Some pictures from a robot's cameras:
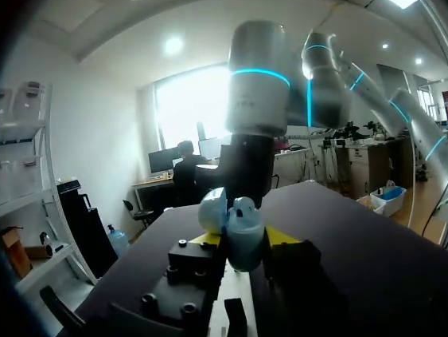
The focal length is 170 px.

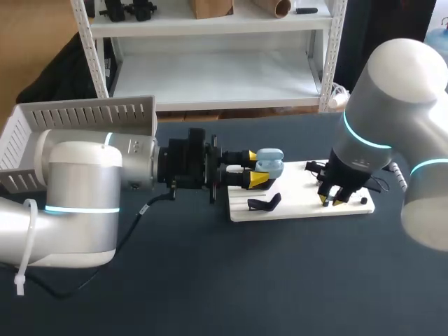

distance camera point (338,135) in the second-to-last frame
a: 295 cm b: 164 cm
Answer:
b
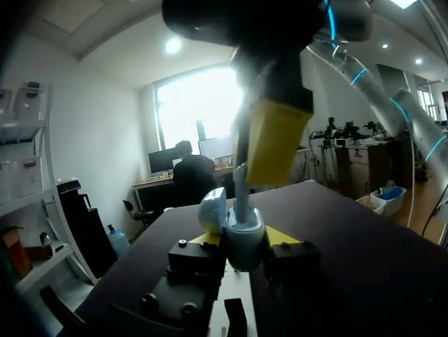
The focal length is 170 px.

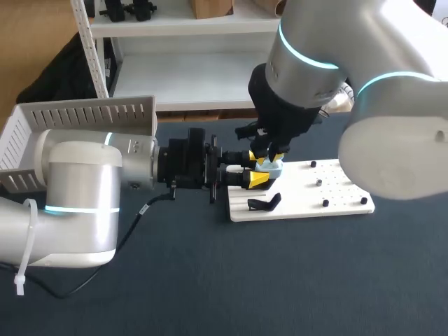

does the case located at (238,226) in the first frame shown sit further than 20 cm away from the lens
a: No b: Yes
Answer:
a
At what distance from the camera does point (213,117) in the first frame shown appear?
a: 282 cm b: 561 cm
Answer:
a
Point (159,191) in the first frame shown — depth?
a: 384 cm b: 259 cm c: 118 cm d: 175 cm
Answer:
b
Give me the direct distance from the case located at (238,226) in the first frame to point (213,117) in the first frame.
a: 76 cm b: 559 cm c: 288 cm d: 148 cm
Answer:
c
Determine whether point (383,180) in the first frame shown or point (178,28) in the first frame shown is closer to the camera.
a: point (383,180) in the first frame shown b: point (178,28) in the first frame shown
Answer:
a
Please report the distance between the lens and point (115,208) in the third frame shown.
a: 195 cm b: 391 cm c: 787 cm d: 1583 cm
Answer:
a
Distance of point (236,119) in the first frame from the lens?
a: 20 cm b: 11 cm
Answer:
a
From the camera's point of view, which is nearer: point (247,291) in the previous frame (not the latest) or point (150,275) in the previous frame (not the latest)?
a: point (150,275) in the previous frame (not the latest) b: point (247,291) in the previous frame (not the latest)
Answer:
b
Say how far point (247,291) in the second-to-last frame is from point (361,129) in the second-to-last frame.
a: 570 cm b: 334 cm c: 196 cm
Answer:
b
